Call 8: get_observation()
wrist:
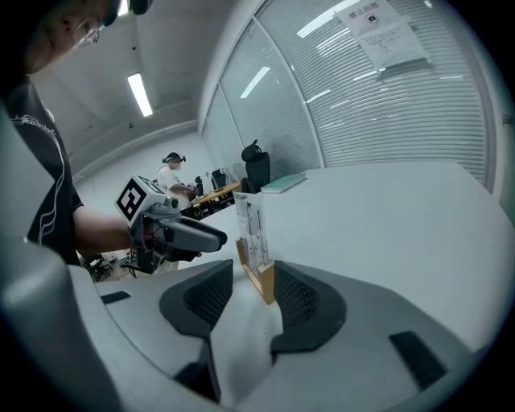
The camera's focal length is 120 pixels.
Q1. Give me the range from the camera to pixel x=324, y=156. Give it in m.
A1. around 0.804 meters

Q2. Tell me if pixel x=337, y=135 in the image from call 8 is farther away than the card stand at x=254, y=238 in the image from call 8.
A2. yes

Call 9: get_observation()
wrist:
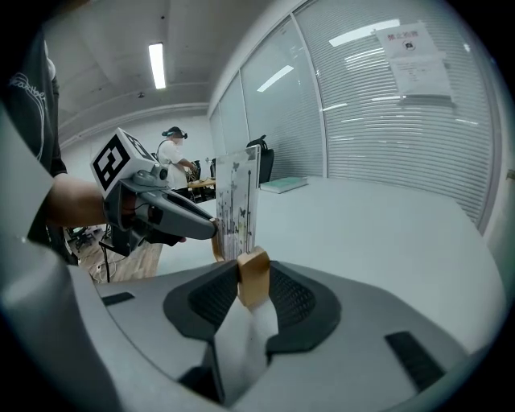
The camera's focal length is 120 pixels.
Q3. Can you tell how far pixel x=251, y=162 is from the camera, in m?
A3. around 0.104 meters

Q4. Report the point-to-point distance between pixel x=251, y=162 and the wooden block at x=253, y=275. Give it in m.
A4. around 0.107 meters

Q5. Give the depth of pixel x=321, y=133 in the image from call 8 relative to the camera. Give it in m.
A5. around 0.741 meters

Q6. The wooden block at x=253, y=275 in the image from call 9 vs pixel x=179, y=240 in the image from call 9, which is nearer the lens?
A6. the wooden block at x=253, y=275 in the image from call 9

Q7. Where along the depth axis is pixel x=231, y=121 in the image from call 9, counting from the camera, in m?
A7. around 1.973 meters

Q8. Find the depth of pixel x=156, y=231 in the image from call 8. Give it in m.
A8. around 0.155 meters

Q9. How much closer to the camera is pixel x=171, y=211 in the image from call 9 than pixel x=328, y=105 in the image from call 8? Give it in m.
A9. 0.475 meters

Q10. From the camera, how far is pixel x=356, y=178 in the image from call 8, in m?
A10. around 0.429 meters

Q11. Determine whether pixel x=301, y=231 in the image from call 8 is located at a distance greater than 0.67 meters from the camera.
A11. no

